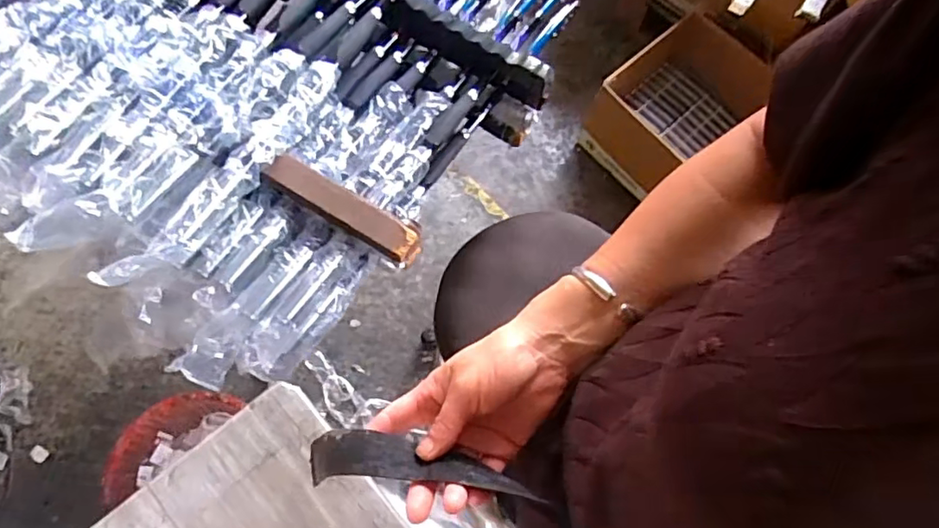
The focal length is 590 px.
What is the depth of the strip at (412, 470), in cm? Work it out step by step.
Edges: (311, 480), (545, 500)
Real span ≈ 15.7 cm
Span in pixels = √((545 − 311)² + (500 − 480)²) = 235 px
Distance = focal length × real span / span in pixels = 590 × 15.7 / 235 = 39.4 cm
